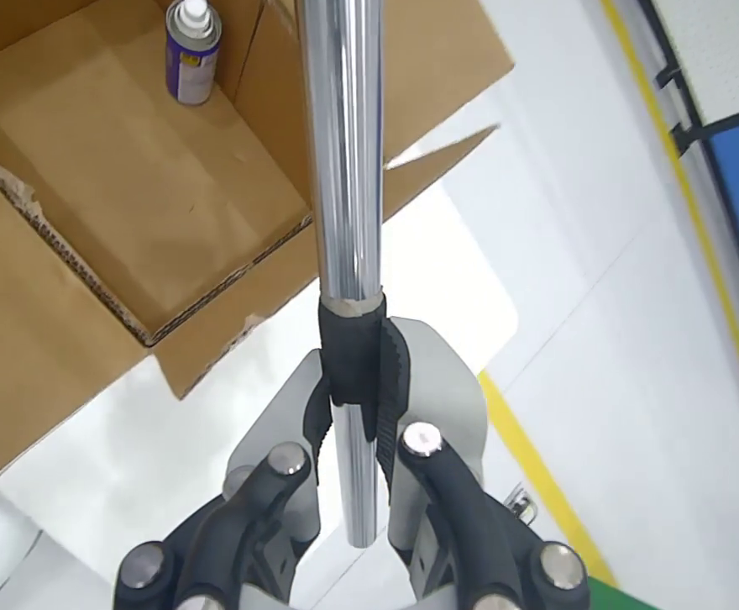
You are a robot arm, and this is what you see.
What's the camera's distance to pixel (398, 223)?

approx. 20.8 in

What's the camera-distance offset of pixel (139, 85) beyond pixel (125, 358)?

approx. 6.6 in

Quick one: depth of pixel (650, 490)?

approx. 68.5 in

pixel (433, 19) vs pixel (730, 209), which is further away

pixel (730, 209)

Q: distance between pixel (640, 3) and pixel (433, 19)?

approx. 88.1 in

